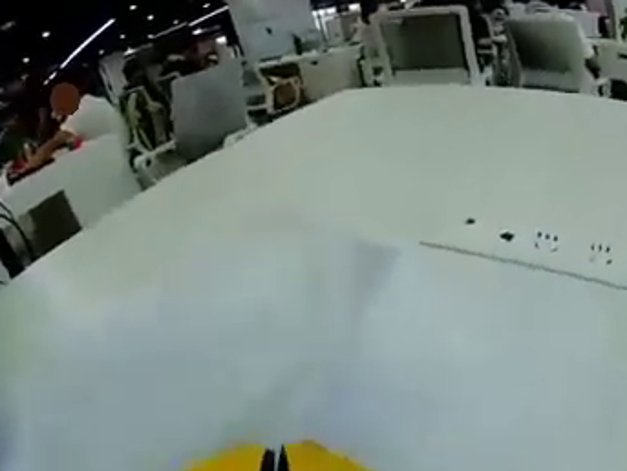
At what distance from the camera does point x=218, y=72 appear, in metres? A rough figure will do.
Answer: 1.84
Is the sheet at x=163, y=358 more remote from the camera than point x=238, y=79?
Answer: Nope.
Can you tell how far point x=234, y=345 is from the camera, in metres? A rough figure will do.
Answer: 0.22
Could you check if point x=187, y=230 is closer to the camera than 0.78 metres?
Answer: Yep.
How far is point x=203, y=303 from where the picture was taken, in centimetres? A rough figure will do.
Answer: 26
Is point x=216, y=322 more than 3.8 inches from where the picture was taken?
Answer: Yep.
